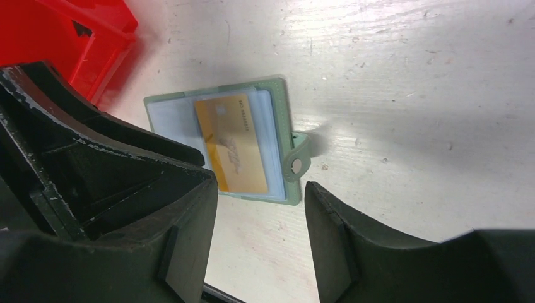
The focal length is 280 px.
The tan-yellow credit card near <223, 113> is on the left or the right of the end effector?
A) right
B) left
B
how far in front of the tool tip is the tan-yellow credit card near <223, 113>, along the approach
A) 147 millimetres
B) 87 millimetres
B
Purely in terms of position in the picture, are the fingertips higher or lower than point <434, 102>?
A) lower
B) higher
A
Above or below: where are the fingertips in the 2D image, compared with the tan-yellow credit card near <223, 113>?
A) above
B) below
B
